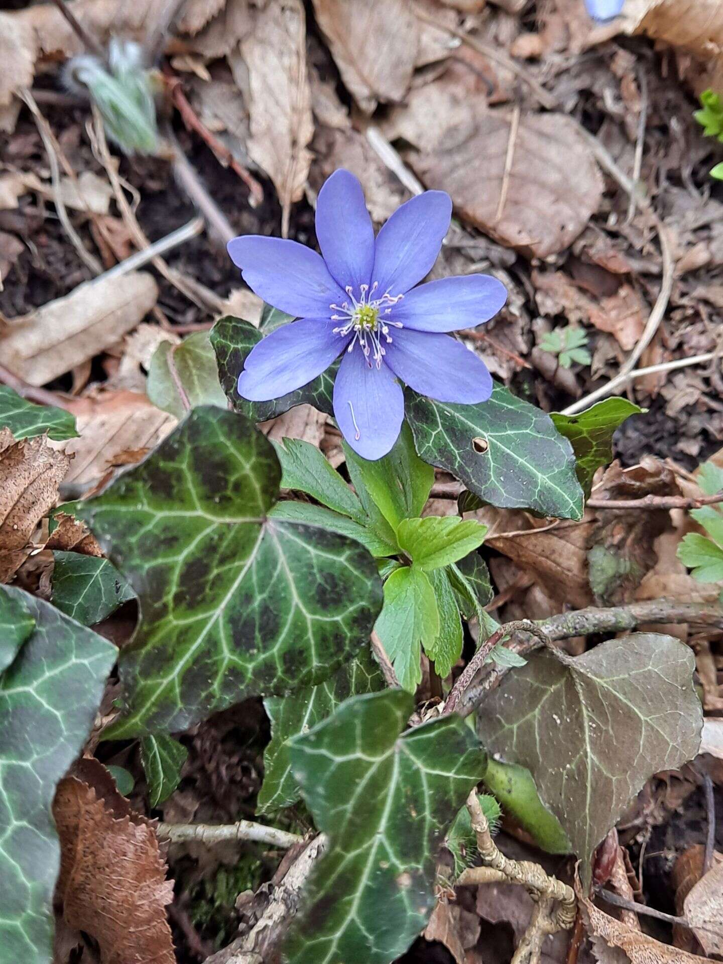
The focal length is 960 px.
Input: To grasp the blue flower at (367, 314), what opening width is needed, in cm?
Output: 3.0 cm.
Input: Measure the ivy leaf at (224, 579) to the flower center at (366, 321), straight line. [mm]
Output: 34 mm.
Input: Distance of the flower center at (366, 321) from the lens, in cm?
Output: 10.6 cm.
